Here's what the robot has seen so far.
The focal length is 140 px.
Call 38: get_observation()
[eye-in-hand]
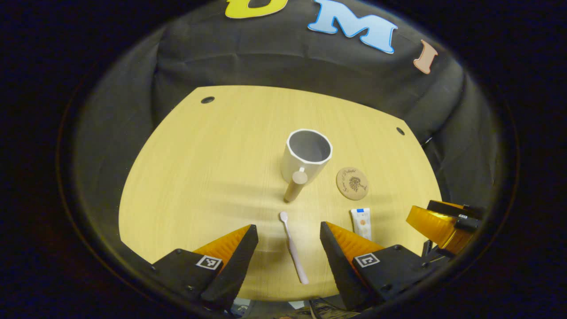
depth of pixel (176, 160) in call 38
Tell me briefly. Pixel (176, 160) in call 38 sits about 12.1 inches away.
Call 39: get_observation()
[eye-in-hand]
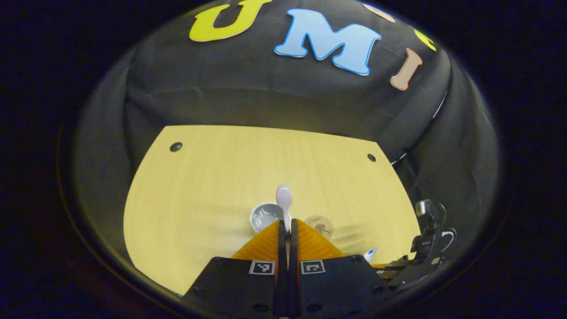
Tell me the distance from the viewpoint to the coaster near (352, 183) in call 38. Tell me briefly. I'd estimate 12.9 inches.
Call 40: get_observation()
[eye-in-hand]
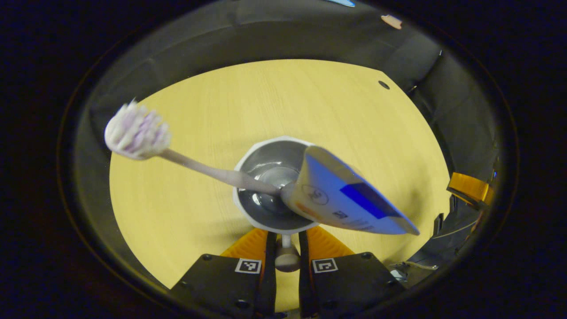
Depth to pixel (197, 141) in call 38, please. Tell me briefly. Maybe 14.0 inches.
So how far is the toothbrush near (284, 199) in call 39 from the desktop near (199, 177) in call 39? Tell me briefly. About 15.3 inches, straight-line.
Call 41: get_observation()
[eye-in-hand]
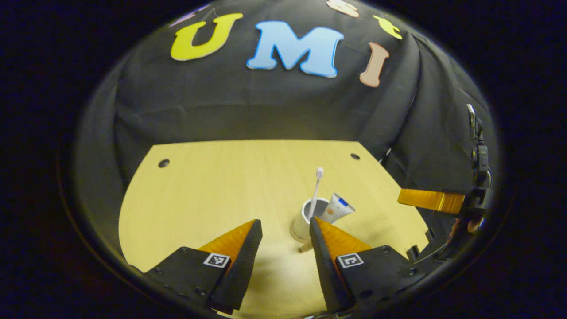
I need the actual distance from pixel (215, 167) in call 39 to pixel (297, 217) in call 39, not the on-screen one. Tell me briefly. Roughly 13.0 inches.
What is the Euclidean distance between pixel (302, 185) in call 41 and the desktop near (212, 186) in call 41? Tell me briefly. Close to 12.2 inches.
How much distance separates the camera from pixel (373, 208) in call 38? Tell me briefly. I'd estimate 11.5 inches.
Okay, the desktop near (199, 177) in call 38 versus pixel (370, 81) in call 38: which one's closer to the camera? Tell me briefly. The desktop near (199, 177) in call 38 is closest.
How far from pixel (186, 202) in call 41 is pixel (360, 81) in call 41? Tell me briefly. It comes to 38.5 inches.
